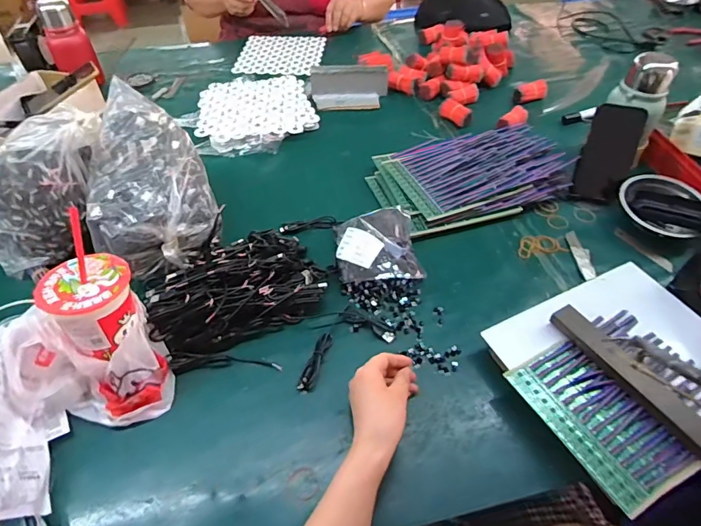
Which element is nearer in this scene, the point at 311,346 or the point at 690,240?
the point at 311,346

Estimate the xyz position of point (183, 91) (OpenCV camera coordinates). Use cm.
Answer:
(-38.3, -39.2, 100.5)

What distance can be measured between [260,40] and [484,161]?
2.539 ft

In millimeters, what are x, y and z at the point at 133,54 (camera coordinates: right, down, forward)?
(-539, -517, 1083)

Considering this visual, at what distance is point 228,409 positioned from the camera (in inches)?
20.71

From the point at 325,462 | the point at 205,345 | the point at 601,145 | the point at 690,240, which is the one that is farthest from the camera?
the point at 601,145

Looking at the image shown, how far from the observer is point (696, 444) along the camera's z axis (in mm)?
450

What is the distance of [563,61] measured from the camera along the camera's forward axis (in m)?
1.30

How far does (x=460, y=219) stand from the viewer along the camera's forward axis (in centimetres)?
71.1

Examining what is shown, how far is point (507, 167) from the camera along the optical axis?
2.482 ft

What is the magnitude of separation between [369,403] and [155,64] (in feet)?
3.33

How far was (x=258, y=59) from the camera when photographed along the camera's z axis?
1133 mm

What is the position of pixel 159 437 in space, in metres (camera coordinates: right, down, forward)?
(-0.214, 0.195, 0.497)

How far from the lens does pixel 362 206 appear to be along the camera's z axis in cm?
77.0

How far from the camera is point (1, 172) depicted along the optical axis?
22.01 inches

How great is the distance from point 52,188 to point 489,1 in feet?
3.77

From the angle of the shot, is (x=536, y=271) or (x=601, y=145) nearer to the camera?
(x=536, y=271)

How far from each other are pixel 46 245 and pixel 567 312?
0.70 meters

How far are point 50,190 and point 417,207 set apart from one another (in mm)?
518

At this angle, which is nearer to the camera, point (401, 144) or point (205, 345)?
point (205, 345)

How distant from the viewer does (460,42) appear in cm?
106.7

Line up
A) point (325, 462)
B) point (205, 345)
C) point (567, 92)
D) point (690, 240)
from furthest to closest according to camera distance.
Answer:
point (567, 92)
point (690, 240)
point (205, 345)
point (325, 462)

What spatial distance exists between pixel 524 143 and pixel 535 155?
3.5cm
